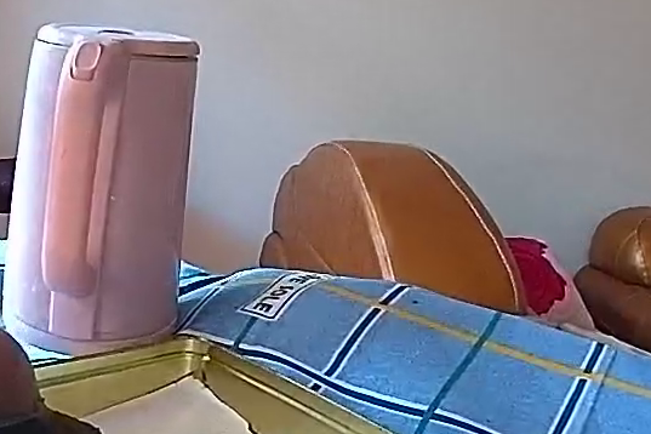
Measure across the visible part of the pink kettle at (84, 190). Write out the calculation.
True span ≈ 12.5 cm
Endpoints: (13, 184), (185, 199)
Apparent span = √((185 - 13)² + (199 - 184)²) = 173 px
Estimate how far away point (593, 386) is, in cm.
44.2
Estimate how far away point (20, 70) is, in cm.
246.0
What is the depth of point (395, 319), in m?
0.52
